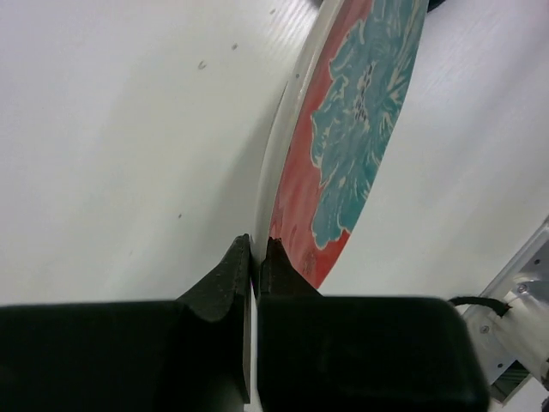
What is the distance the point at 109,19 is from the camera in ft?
0.885

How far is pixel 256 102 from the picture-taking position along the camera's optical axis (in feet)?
0.966

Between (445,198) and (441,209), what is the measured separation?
0.012 m

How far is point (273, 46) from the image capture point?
0.922 feet

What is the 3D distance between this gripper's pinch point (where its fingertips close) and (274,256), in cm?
3.0

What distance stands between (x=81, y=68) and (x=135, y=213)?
132 mm

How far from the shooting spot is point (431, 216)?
1.095 ft

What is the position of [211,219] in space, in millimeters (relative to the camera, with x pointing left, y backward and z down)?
(64, -325, 12)

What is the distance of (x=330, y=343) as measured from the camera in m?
0.032

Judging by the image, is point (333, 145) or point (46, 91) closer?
point (333, 145)

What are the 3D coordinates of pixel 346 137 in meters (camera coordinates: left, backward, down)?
(-0.038, -0.186, -0.038)

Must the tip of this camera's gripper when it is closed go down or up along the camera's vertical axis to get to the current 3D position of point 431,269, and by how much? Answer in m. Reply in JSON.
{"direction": "down", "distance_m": 0.048}

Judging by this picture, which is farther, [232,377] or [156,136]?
[156,136]

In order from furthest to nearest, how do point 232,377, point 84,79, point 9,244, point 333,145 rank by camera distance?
point 9,244, point 84,79, point 333,145, point 232,377

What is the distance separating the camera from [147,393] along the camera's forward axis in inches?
1.33

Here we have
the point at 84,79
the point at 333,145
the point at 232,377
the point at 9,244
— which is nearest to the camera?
the point at 232,377

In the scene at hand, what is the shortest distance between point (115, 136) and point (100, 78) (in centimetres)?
4.9

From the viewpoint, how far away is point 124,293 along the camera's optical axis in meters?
0.346

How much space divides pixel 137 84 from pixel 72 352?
298 mm

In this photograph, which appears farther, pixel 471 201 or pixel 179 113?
pixel 471 201

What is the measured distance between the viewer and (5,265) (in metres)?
0.331

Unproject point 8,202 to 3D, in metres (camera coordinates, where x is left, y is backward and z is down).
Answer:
(0.253, -0.312, -0.003)

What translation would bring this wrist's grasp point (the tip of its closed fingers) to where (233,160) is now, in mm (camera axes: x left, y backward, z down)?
(34, -160, -60)

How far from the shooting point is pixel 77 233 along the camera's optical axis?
0.324m

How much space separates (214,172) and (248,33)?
12.2 centimetres

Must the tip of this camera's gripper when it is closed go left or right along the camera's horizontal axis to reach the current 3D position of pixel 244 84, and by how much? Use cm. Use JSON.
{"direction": "left", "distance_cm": 2.2}

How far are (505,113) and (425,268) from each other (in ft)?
0.545
